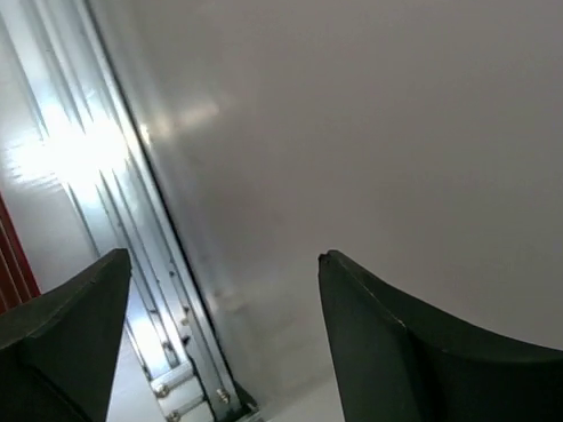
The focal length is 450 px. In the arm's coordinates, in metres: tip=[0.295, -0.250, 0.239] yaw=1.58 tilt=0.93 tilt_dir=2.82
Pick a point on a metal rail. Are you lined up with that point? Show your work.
Metal rail: pixel (104, 212)
Spot straight below the gripper: (106, 221)
Gap right in the picture ≈ -0.002 m
Gap up in the picture ≈ 0.009 m
Picture right, in the arm's axes = (cos(yaw), sin(yaw)) = (cos(1.58), sin(1.58)) = (-0.009, 1.000)
Picture up, in the arm's axes = (-sin(yaw), cos(yaw)) = (-1.000, -0.009)
Move = gap right × picture right + gap up × picture up = -0.002 × (-0.009, 1.000) + 0.009 × (-1.000, -0.009) = (-0.009, -0.002) m
Target = tip + move = (0.295, -0.250) + (-0.009, -0.002) = (0.286, -0.252) m
Length of the move = √((-0.009)² + (-0.002)²) = 0.009 m
Lined up (within 0.02 m)? 0.009 < 0.02, so yes
